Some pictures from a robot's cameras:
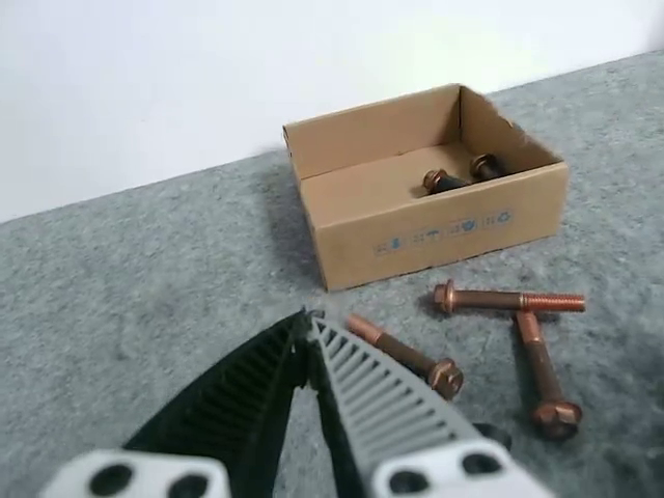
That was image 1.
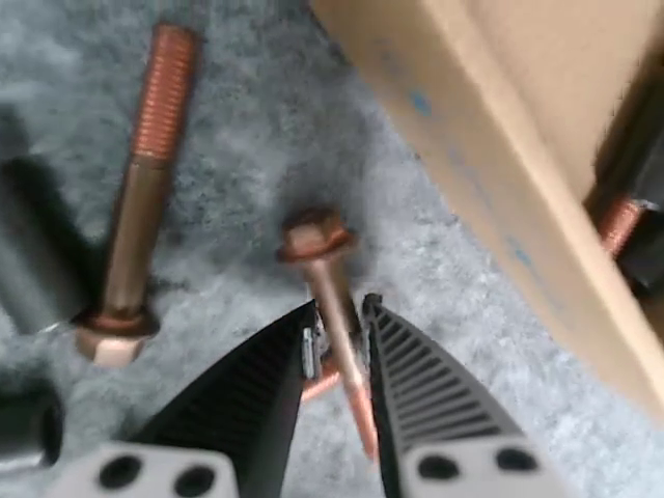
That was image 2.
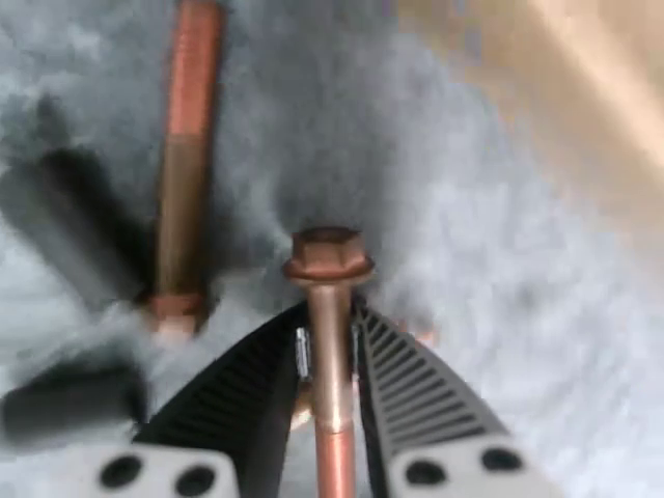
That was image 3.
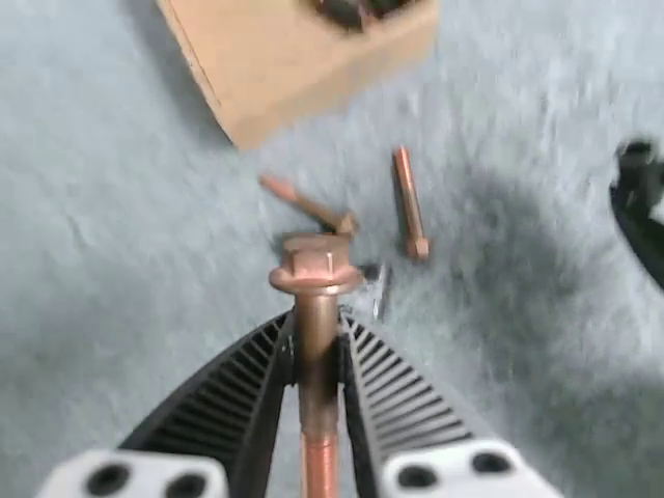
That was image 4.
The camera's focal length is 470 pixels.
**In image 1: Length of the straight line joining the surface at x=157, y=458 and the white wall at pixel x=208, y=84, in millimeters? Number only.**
390

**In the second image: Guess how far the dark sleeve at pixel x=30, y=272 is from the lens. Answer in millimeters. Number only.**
107

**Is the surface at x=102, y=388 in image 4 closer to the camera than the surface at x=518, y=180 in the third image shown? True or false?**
False.

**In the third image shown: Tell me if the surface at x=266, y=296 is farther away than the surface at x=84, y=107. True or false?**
True.

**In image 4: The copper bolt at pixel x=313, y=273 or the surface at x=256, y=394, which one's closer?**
surface at x=256, y=394

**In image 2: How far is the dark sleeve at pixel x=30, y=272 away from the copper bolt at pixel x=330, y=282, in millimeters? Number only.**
69

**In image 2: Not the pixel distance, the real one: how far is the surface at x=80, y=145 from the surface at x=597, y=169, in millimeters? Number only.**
141

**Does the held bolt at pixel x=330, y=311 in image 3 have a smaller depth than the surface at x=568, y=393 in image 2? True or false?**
True.

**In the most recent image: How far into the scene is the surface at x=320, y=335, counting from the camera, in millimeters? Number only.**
125

